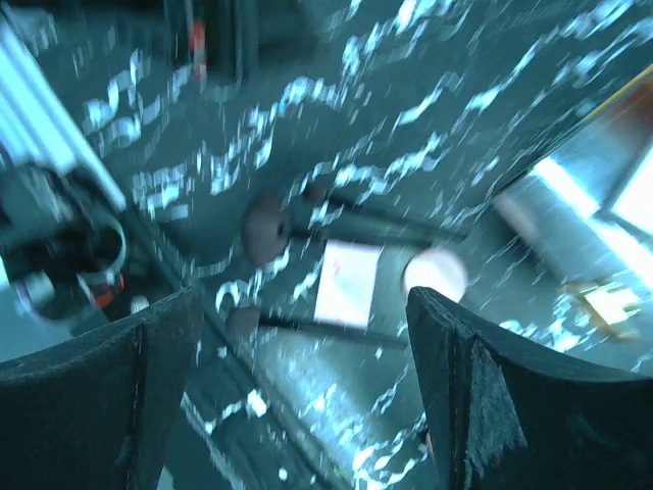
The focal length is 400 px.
[request] Find the depth of point (x=400, y=131). Report lengths in mm. No need to be exact. Just the number.
[reply] 411
[request] Depth-wise, point (x=144, y=271) or point (x=2, y=282): which comes first?
[reply] point (x=2, y=282)
[request] Which one is farther, camera-wise: point (x=180, y=90) or point (x=489, y=420)?
[reply] point (x=180, y=90)
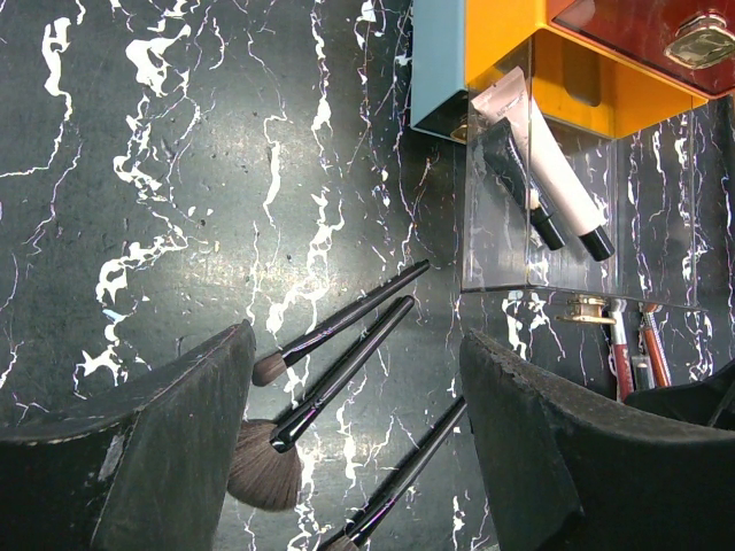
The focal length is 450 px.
[request] Find the depth of point (x=469, y=101). Report lengths in mm. No need to be exact. Just the number.
[reply] 314
[request] Depth-wise, point (x=132, y=451) or point (x=693, y=70): which comes first?
[reply] point (x=132, y=451)
[request] Which one is farther, camera-wise: point (x=643, y=513) or point (x=281, y=246)?
[reply] point (x=281, y=246)
